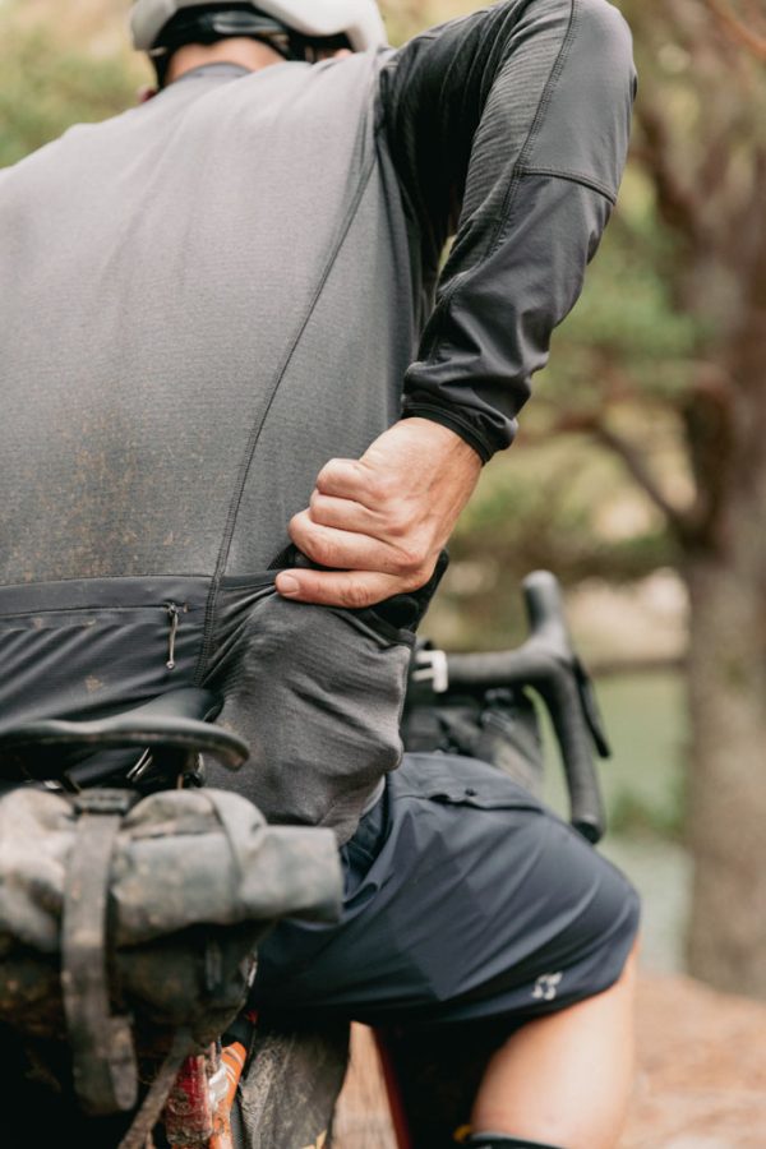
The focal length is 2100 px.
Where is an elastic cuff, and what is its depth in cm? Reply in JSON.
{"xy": [451, 425], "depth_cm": 150.9}
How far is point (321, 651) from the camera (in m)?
1.492
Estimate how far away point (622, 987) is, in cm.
181.3
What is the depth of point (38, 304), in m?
1.618
